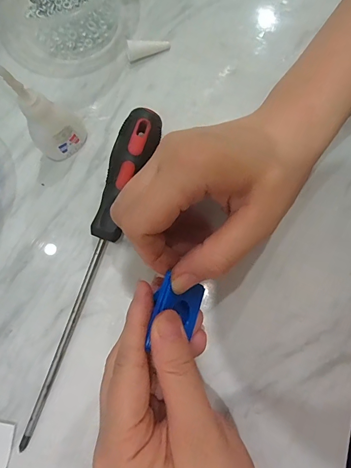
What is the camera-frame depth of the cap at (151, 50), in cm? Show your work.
Opposite edges: (126, 50), (169, 50)
True span parallel to the image plane ≈ 3.4 cm
Span in the image = 169 - 126 = 43 px
Focal length ≈ 330 px
Depth = focal length * true span / span in the image = 330 * 3.4 / 43 = 26.1 cm
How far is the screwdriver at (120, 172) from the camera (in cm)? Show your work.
Opposite edges: (155, 112), (18, 449)
True span parallel to the image plane ≈ 24.5 cm
Span in the image = sqrt((155 - 18)^2 + (449 - 112)^2) = 364 px
Depth = focal length * true span / span in the image = 330 * 24.5 / 364 = 22.2 cm
